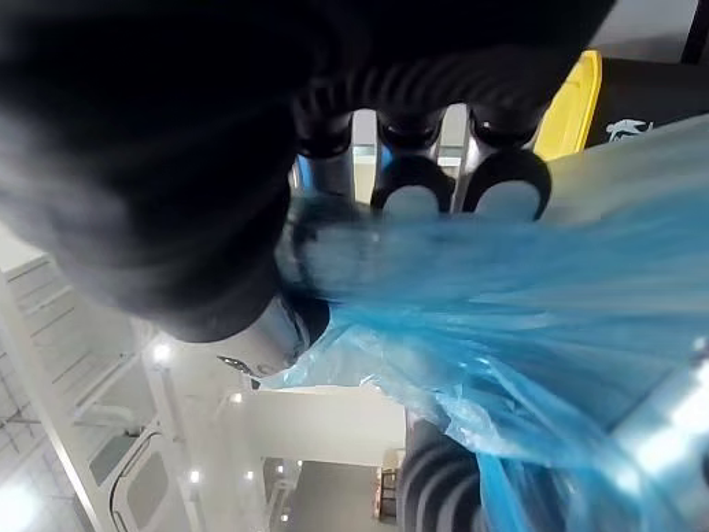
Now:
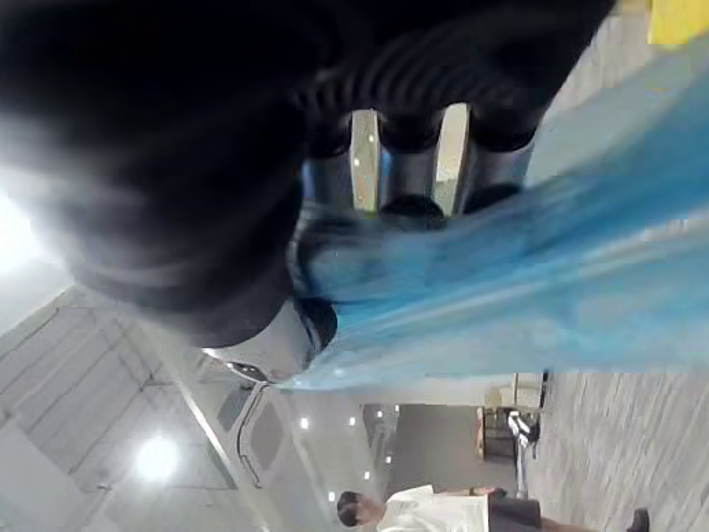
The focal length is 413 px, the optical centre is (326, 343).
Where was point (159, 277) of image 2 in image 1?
on the gripper
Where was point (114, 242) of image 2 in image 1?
on the gripper
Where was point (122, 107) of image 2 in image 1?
on the gripper
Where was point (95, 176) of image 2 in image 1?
on the gripper
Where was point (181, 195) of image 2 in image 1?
on the gripper
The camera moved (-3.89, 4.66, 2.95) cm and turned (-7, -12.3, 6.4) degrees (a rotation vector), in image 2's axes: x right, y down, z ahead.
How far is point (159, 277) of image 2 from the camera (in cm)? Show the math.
In image 1: it moves with the camera, so can't triangulate
Depth ≈ 6.3 cm
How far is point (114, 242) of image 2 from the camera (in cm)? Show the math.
In image 1: it moves with the camera, so can't triangulate
Depth ≈ 5.5 cm
